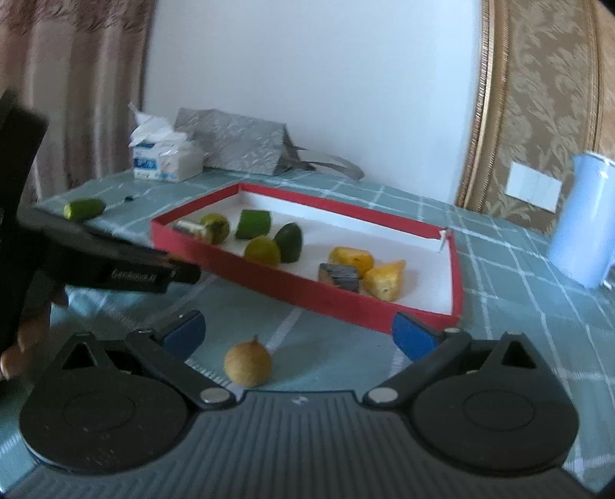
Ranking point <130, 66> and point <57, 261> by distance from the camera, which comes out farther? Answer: point <130, 66>
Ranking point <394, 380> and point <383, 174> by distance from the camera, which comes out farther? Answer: point <383, 174>
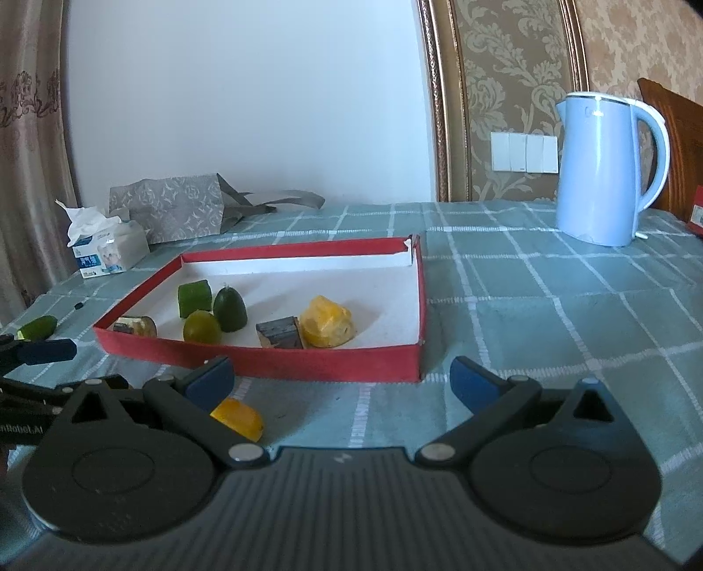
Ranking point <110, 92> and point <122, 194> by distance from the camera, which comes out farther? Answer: point <110, 92>
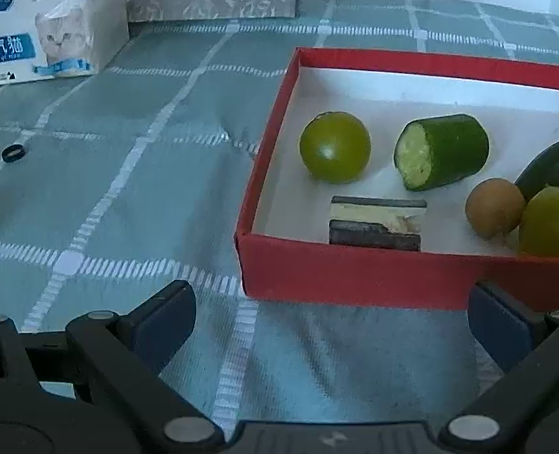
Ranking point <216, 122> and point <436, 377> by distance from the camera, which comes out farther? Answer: point <216, 122>
